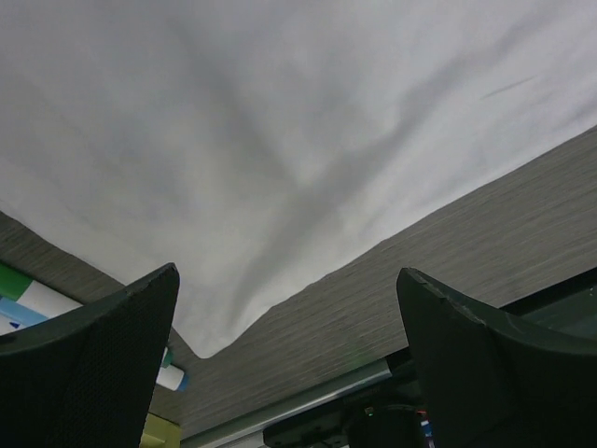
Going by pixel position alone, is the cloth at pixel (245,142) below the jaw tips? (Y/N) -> N
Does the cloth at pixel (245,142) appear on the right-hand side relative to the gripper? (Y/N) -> N
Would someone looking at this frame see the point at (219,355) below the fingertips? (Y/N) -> Y
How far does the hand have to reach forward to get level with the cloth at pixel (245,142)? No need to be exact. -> 4 centimetres
